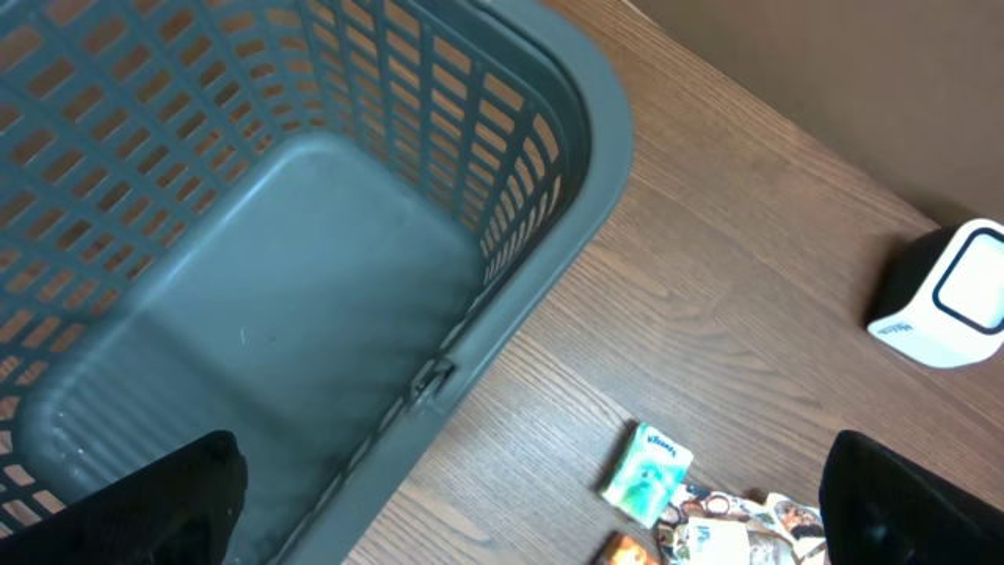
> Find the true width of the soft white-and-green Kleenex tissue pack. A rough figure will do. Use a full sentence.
The width of the soft white-and-green Kleenex tissue pack is 5 centimetres.
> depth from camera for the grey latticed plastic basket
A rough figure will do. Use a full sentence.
From where the picture was taken, the grey latticed plastic basket is about 47 centimetres away.
